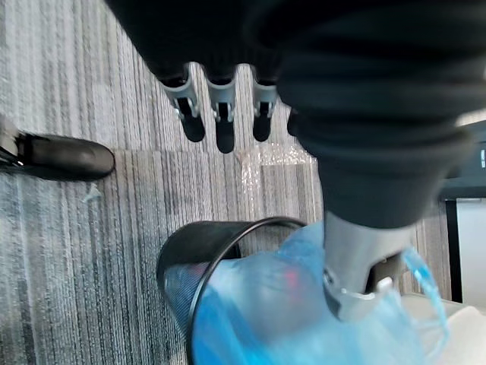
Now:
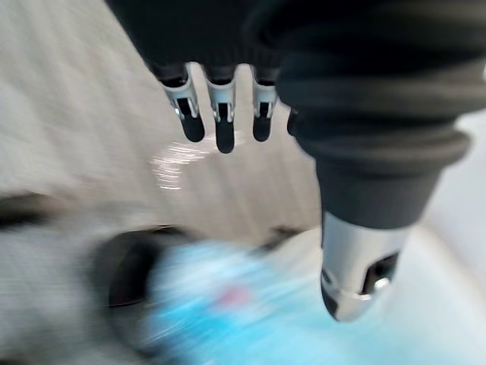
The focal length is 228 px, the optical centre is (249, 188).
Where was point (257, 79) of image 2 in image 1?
on the gripper
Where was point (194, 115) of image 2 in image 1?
on the gripper
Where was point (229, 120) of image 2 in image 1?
on the gripper
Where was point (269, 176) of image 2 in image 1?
hidden
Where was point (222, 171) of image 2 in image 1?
[298, 191]
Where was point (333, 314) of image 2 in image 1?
on the gripper
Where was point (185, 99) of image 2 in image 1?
on the gripper
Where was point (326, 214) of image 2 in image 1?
on the gripper
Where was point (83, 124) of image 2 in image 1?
hidden
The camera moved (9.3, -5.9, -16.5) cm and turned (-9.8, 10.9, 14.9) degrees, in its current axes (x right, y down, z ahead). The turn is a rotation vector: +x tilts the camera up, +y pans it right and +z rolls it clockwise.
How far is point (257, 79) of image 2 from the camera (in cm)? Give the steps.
Match in image 1: it moves with the camera, so can't triangulate
Depth ≈ 12.1 cm
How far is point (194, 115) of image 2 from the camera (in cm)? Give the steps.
Match in image 1: it moves with the camera, so can't triangulate
Depth ≈ 15.9 cm
